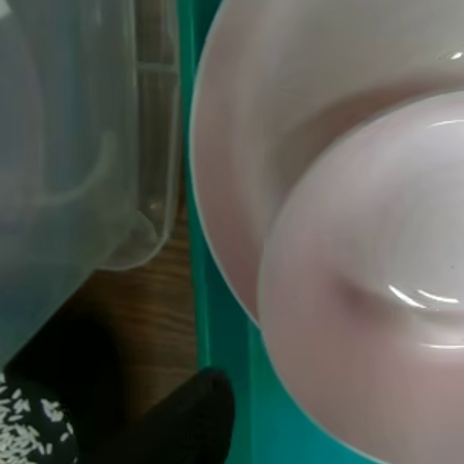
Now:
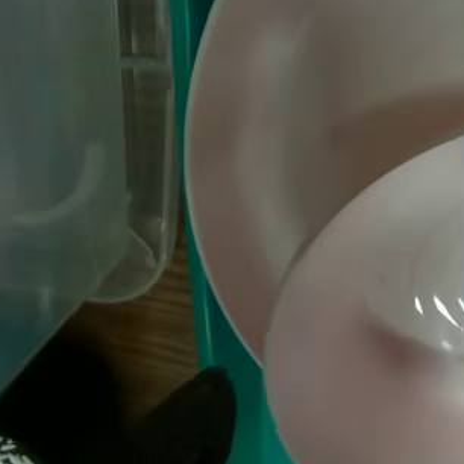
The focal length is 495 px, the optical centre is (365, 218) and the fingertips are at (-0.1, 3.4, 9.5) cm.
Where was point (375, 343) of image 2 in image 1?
[346, 298]
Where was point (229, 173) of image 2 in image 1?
[225, 154]
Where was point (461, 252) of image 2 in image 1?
[412, 217]
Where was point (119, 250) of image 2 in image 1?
[128, 225]
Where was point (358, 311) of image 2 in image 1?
[331, 270]
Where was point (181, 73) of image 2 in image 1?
[186, 71]
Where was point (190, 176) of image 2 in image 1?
[194, 157]
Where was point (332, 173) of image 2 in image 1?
[307, 154]
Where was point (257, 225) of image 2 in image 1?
[246, 198]
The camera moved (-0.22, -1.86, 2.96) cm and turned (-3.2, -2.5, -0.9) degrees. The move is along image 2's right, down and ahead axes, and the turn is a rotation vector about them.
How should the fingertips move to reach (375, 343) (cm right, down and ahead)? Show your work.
Match in image 1: (346, 298)
Lens distortion: small
Without the rotation = (346, 298) rotated by (3.2, 2.5, 0.9) degrees = (367, 270)
Disparity in y = 270 − 343 = -73 px
Pixels from centre = 270 − 218 = 52 px
Depth = (focal length × move down − pixels from centre × move ahead) / disparity = (495 × (-1.86) − 52 × 2.96) / (-73) = (-920.7 − 153.92) / (-73) = -1074.62 / (-73) = 14.7 cm
Right of the camera = (x − centre x) × depth / focal length = (375 − 365) × 14.7 / 495 = 0.3 cm
Down from the camera = (y − centre y) × depth / focal length = (343 − 218) × 14.7 / 495 = 3.7 cm
Offset = (right, down, depth) − fingertips = (0.3, 3.7, 14.7) − (-0.1, 3.4, 9.5) = (0.4, 0.3, 5.2) cm
Between the fingers? no
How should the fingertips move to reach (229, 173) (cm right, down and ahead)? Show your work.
Match in image 1: (225, 154)
Lens distortion: small
Without the rotation = (225, 154) rotated by (3.2, 2.5, 0.9) degrees = (248, 125)
Disparity in y = 125 − 173 = -48 px
Pixels from centre = 125 − 218 = -93 px
Depth = (focal length × move down − pixels from centre × move ahead) / disparity = (495 × (-1.86) − (-93) × 2.96) / (-48) = (-920.7 − (-275.28)) / (-48) = -645.42 / (-48) = 13.4 cm
Right of the camera = (x − centre x) × depth / focal length = (229 − 365) × 13.4 / 495 = -3.7 cm
Down from the camera = (y − centre y) × depth / focal length = (173 − 218) × 13.4 / 495 = -1.2 cm
Offset = (right, down, depth) − fingertips = (-3.7, -1.2, 13.4) − (-0.1, 3.4, 9.5) = (-3.6, -4.6, 3.9) cm
Between the fingers? no
